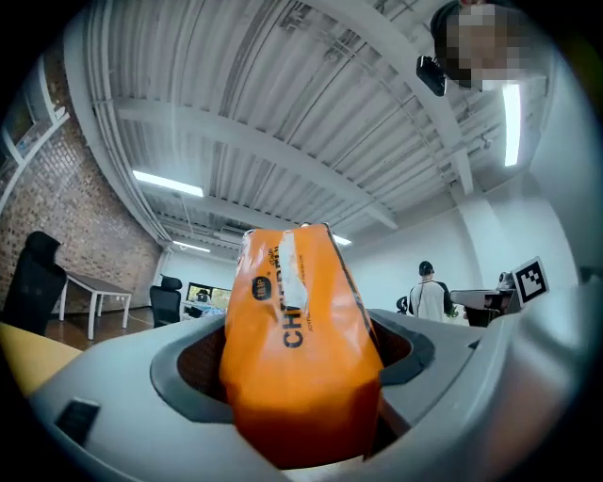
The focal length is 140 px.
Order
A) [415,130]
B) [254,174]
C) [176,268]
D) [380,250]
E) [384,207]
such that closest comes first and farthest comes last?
[415,130] < [254,174] < [384,207] < [380,250] < [176,268]

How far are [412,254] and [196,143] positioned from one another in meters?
3.975

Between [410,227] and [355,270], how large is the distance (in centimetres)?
162.3

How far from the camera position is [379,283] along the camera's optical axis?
9.045ft

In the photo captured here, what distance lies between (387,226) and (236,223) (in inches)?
142.73

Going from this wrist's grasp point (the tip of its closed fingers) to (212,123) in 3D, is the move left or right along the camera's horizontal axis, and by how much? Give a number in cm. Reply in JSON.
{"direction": "left", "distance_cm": 95.2}

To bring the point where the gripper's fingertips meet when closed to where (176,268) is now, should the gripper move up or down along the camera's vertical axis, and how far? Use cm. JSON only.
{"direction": "down", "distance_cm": 85.5}

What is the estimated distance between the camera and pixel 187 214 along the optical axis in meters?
2.502

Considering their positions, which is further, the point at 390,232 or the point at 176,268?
the point at 176,268

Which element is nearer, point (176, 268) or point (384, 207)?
point (384, 207)

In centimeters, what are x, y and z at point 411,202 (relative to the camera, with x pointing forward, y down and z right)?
(229.2, -72.7, 214.6)

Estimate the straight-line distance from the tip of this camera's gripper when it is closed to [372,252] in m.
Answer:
3.428

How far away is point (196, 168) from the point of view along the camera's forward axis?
6.094ft

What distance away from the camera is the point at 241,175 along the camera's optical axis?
80.13 inches

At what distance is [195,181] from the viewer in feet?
6.909

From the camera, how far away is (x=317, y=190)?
2299mm

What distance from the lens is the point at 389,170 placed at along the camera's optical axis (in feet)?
5.732

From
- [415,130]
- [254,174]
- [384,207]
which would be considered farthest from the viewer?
[384,207]

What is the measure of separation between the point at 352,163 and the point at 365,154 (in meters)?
0.201

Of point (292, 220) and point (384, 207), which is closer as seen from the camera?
point (384, 207)

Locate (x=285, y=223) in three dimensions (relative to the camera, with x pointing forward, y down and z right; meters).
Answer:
(3.181, -0.382, -0.336)

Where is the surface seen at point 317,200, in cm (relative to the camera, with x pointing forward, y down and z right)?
(252.2, -73.7, 32.8)

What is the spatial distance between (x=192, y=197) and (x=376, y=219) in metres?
3.856

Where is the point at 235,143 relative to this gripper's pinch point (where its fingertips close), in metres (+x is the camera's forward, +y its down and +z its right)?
(1.195, -1.118, -0.717)

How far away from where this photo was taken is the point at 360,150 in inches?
60.42

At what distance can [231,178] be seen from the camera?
2087 mm

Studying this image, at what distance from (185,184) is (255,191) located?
1.160 metres
